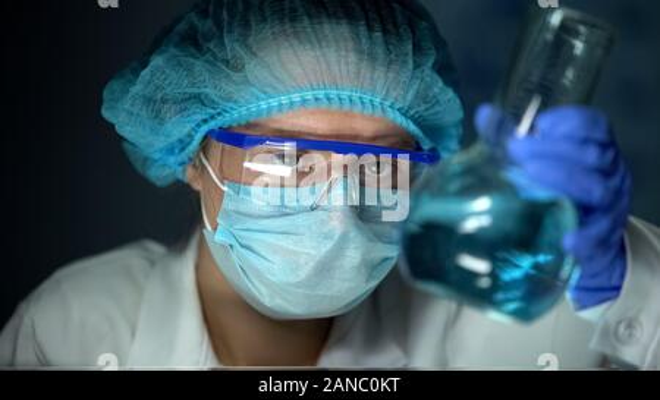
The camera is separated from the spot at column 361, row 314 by 972 mm.
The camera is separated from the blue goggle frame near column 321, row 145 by 853 mm.
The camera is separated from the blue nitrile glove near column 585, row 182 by 777 mm.
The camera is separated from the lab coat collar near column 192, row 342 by 938 mm.
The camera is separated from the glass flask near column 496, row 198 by 782 mm.
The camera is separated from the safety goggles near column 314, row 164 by 859 mm.
